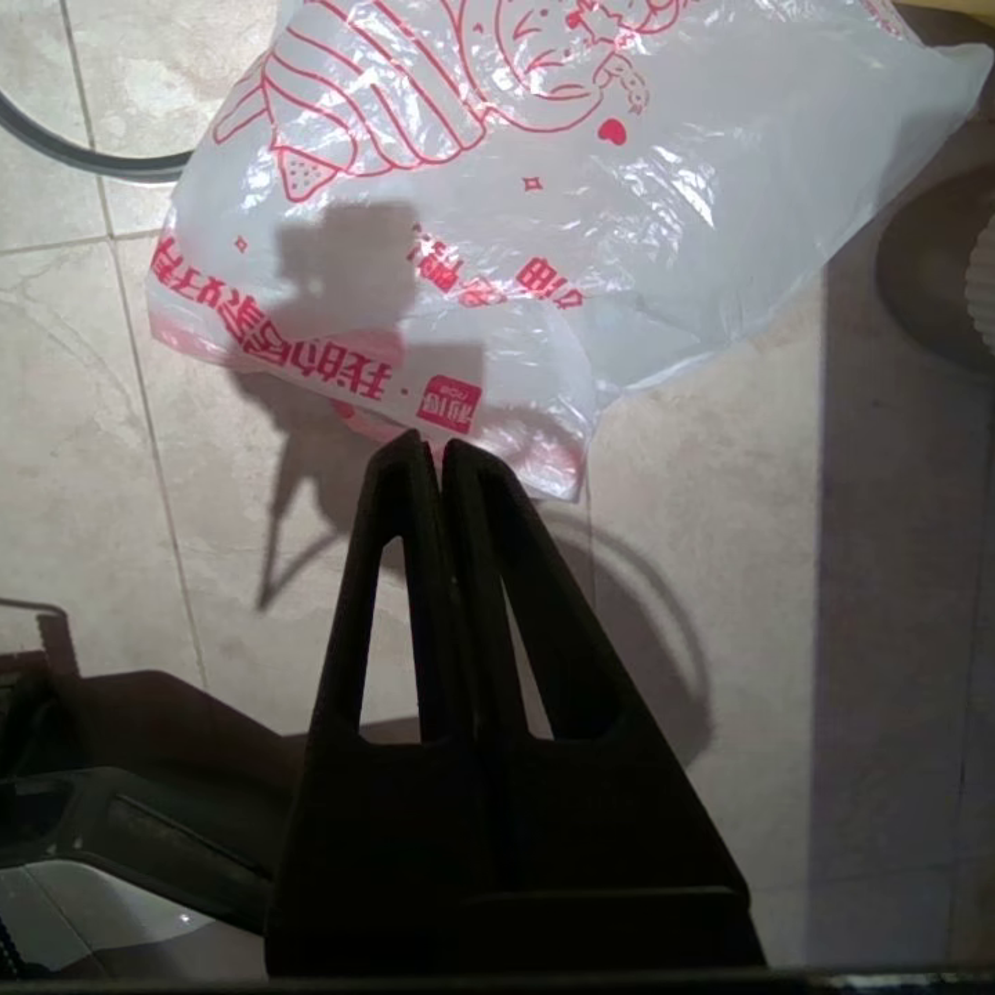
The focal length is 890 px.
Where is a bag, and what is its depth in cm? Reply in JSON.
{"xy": [520, 191], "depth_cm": 48.3}
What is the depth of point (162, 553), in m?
0.659
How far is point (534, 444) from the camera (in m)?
0.575
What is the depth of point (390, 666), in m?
0.680
